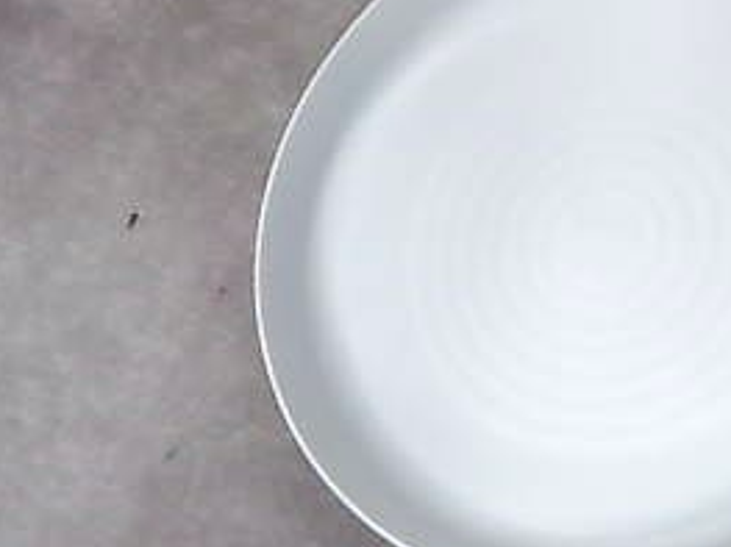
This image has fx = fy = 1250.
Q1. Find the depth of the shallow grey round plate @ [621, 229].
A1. Its depth is about 318 mm.

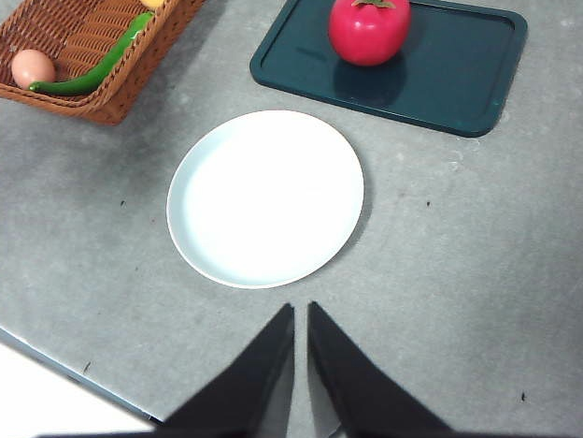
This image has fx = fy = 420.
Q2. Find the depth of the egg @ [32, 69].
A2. Its depth is about 472 mm.

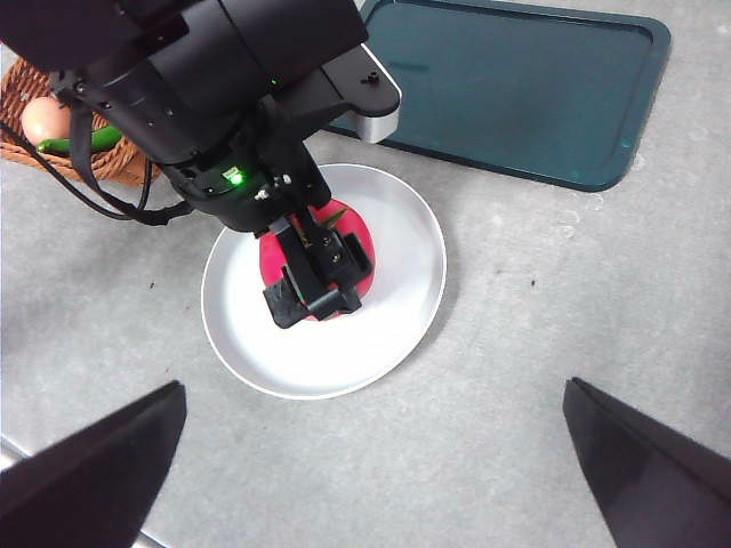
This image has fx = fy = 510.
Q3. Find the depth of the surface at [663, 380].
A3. Its depth is about 309 mm.

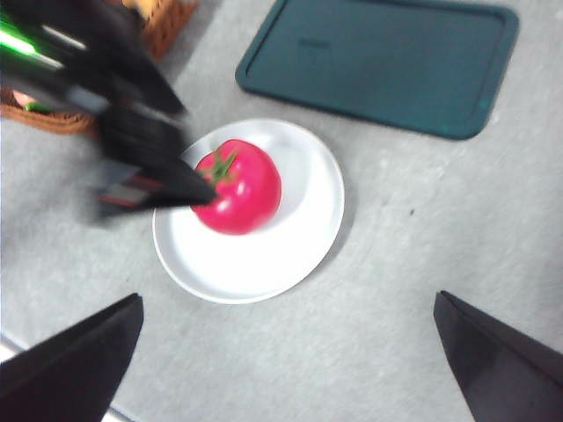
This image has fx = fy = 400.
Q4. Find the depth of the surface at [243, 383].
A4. Its depth is about 324 mm.

